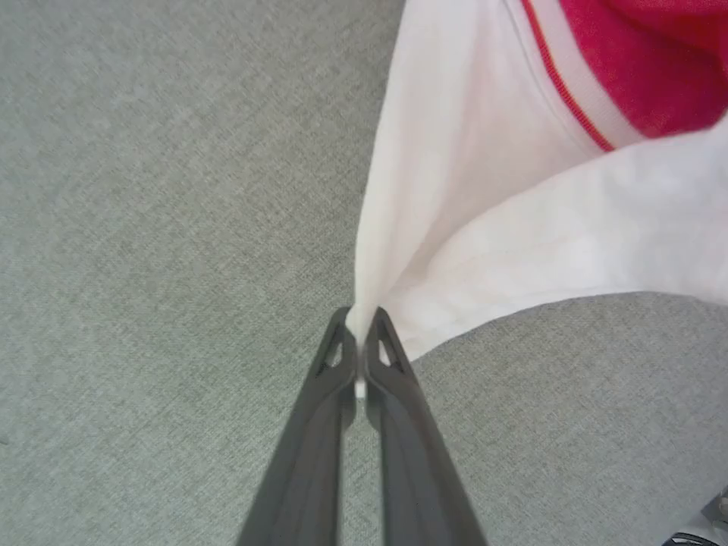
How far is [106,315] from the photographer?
0.442 ft

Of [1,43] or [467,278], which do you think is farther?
[1,43]

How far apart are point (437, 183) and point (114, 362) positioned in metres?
0.130

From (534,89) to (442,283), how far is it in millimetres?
76

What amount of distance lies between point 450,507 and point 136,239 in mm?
133

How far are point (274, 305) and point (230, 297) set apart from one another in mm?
16

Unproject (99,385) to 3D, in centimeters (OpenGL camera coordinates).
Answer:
(-9.6, -4.1, -13.5)

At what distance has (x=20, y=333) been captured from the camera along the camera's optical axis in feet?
0.450

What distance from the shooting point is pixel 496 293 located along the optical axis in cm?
12.3

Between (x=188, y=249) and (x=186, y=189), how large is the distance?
22 millimetres

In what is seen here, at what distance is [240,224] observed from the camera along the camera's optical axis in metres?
0.133

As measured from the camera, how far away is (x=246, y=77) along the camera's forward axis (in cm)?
13.4

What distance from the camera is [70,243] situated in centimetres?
13.6

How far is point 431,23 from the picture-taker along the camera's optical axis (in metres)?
0.119

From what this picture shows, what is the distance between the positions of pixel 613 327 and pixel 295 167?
13.0cm

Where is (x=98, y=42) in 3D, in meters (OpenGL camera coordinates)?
(-0.103, 0.090, -0.140)

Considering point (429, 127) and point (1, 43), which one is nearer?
point (429, 127)

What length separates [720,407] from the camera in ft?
0.464

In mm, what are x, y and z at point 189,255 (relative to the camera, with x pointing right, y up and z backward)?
(-62, 6, -133)

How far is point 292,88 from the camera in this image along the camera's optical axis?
0.133m
